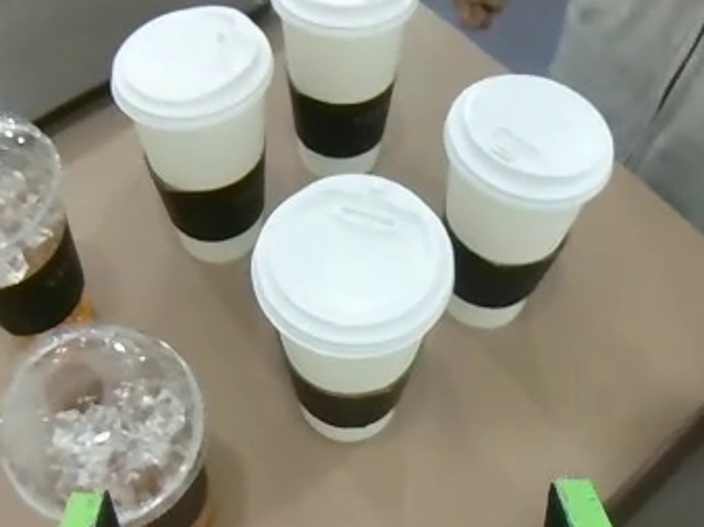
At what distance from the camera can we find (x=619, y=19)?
1.983 feet

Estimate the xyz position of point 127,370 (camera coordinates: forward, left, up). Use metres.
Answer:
(0.312, 0.097, -0.045)

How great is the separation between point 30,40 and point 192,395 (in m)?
0.487

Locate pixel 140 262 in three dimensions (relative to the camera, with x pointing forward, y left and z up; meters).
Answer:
(0.517, 0.149, 0.001)

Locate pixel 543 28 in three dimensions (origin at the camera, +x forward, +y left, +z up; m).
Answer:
(2.079, -0.550, 0.692)

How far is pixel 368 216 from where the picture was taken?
0.334m

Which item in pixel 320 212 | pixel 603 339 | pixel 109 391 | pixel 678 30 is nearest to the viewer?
pixel 109 391

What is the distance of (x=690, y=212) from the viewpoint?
2.097 feet

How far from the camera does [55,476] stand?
0.281 metres

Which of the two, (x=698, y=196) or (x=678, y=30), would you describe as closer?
(x=678, y=30)

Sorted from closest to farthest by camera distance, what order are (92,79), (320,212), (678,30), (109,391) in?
(109,391) < (320,212) < (678,30) < (92,79)

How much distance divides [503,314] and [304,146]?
0.191 meters

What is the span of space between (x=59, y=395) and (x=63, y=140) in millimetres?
332

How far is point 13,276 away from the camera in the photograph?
14.85 inches

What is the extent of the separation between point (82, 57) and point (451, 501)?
0.484 m

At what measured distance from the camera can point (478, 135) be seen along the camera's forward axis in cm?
36.6

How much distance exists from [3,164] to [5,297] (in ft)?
0.254

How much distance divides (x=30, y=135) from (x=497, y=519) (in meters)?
0.341

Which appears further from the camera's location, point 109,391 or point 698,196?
point 698,196

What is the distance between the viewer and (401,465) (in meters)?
0.443

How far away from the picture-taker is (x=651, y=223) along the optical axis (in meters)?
0.549

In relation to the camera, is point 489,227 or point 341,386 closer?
point 341,386

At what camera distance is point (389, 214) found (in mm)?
335
